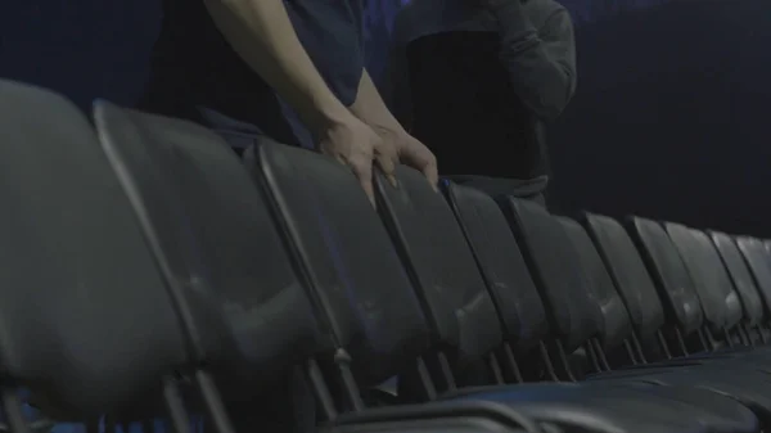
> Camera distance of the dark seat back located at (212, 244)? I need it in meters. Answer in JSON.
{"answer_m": 2.208}
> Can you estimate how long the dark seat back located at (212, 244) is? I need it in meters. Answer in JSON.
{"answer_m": 0.460}
